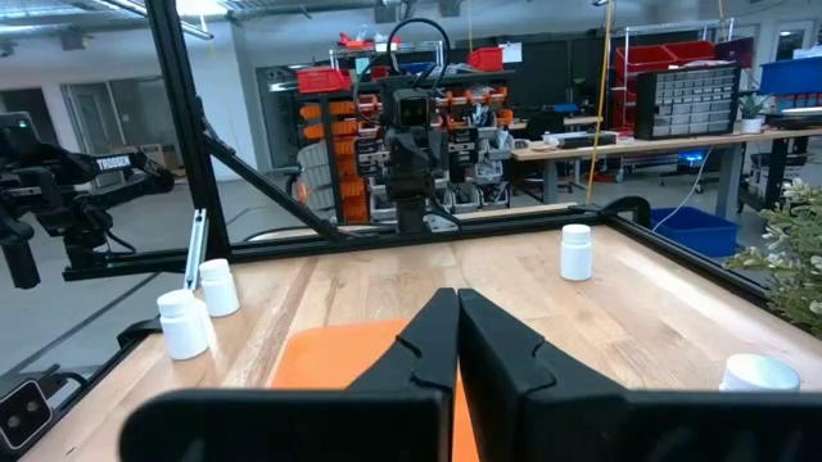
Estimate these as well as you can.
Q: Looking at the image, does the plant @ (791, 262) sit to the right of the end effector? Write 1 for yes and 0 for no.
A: 1
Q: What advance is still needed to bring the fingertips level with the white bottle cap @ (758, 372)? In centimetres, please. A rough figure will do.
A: 12
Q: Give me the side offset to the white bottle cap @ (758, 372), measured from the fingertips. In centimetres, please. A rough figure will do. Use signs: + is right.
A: 21
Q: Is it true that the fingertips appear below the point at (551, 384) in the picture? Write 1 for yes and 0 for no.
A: 0
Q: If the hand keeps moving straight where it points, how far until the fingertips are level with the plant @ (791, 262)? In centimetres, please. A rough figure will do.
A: 13
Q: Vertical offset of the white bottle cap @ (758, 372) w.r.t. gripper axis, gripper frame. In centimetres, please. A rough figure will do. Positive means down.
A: 12
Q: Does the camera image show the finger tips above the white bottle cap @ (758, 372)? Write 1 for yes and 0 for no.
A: 1
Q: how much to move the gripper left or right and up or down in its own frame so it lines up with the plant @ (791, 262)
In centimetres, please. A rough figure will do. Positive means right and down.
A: 22, 5
